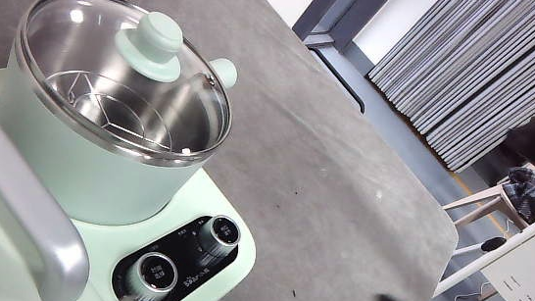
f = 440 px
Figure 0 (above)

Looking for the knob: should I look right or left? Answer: left
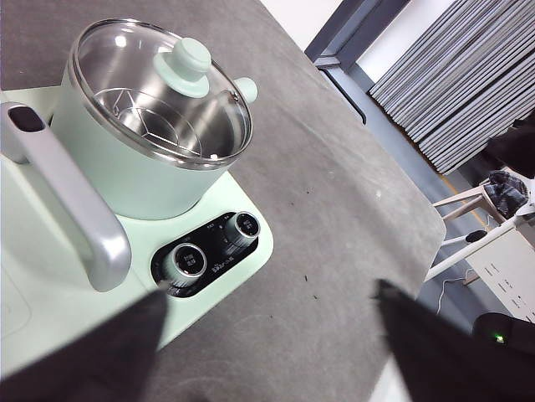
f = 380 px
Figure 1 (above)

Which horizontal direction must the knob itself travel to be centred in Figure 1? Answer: right
